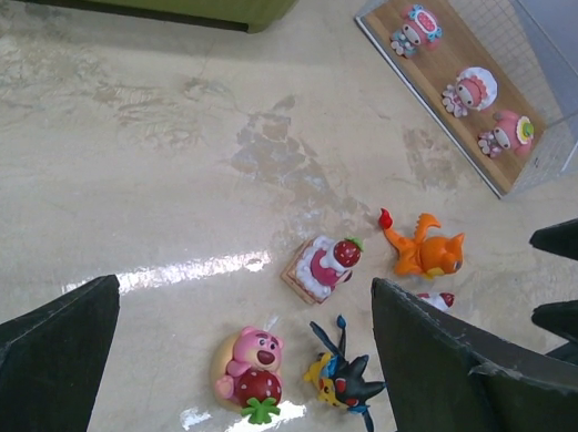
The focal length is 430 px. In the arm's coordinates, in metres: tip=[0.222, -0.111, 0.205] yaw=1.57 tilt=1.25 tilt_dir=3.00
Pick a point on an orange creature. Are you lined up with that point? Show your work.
Orange creature: pixel (431, 257)
Spot straight below the gripper: (140, 338)
Offset right in the image ≈ 0.253 m
Offset up in the image ≈ 0.081 m
Image right, in the arm's axes = (cos(yaw), sin(yaw)) = (cos(1.57), sin(1.57)) = (0.001, 1.000)
Image up, in the arm's axes = (-sin(yaw), cos(yaw)) = (-1.000, 0.001)
Move = offset right · image right + offset up · image up = 0.253 · (0.001, 1.000) + 0.081 · (-1.000, 0.001) = (-0.081, 0.253) m
Goal = tip + move = (0.222, -0.111) + (-0.081, 0.253) = (0.141, 0.142) m
Length of the move = √((-0.081)² + 0.253²) = 0.266 m
Lined up (within 0.02 m)? 0.266 ≥ 0.02, so no
